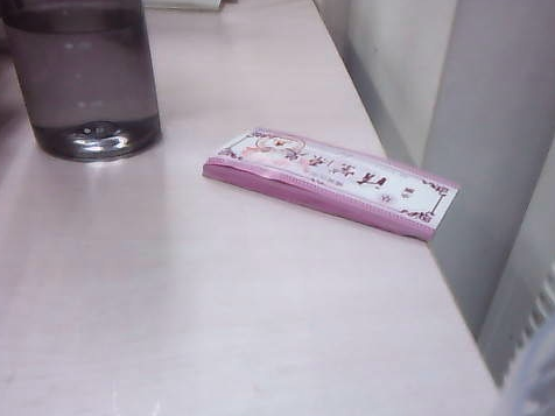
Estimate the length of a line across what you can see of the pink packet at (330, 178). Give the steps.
True span: about 13.0 cm
Edge pixels: (223, 147), (446, 213)
Span in pixels = sqrt((446 - 223)^2 + (213 - 147)^2) = 233 px
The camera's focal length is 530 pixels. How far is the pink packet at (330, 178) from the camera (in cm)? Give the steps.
Distance = focal length * true span / span in pixels = 530 * 13.0 / 233 = 29.6 cm
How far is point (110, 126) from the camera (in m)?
0.29
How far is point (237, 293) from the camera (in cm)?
22.1
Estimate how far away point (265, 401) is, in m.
0.18
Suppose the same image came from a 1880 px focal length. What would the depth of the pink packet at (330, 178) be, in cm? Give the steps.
Distance = focal length * true span / span in pixels = 1880 * 13.0 / 233 = 104.9 cm
